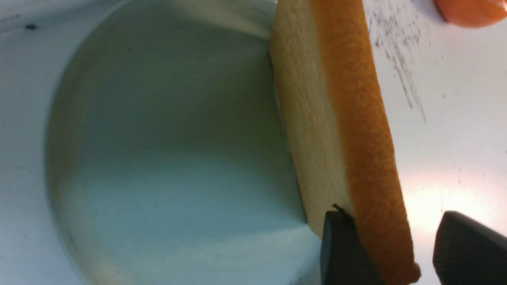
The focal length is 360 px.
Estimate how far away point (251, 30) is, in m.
0.190
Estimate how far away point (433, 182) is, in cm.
30.2
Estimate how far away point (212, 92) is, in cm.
17.5
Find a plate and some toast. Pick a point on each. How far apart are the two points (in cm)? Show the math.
Plate: at (159, 158), depth ~ 15.7 cm
Toast: at (336, 119), depth ~ 10.6 cm
Offset in the image plane ~ 6.8 cm
Depth offset = 15.7 - 10.6 = 5.1 cm
Straight-line distance = sqrt(offset in the image plane**2 + depth offset**2) = sqrt(6.8**2 + 5.1**2) = 8.5 cm
